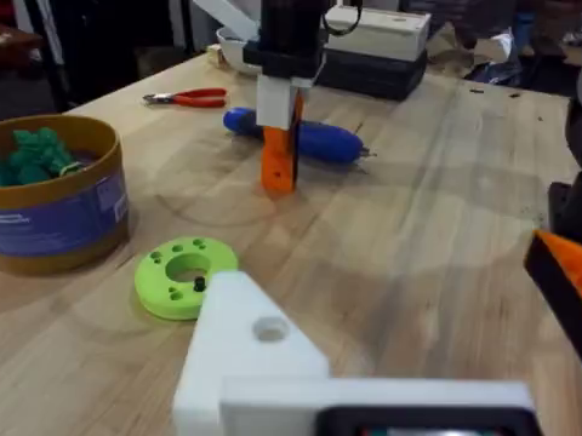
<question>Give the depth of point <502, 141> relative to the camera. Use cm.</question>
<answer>66.1 cm</answer>
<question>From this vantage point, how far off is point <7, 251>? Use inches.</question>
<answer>15.3 in</answer>
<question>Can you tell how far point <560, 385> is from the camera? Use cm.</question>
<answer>31.8 cm</answer>
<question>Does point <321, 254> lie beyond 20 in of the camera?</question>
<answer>nope</answer>
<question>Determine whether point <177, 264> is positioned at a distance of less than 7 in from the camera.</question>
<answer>nope</answer>
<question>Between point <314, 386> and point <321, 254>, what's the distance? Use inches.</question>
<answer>13.2 in</answer>
